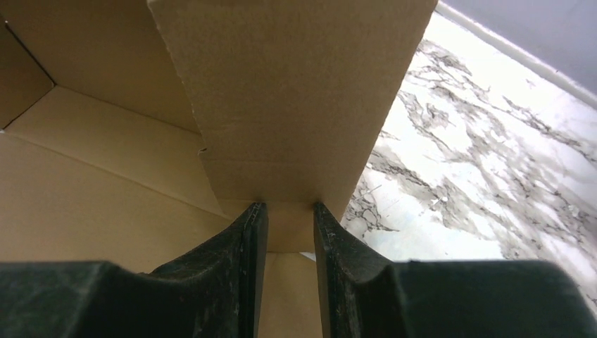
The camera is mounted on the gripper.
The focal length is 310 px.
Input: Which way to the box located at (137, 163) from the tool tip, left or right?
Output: Left
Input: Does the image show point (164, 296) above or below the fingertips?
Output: Below
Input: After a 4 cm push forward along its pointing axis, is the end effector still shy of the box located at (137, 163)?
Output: Yep
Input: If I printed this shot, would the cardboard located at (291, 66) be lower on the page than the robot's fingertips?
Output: Nope
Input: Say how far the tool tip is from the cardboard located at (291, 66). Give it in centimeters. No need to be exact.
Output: 8 cm
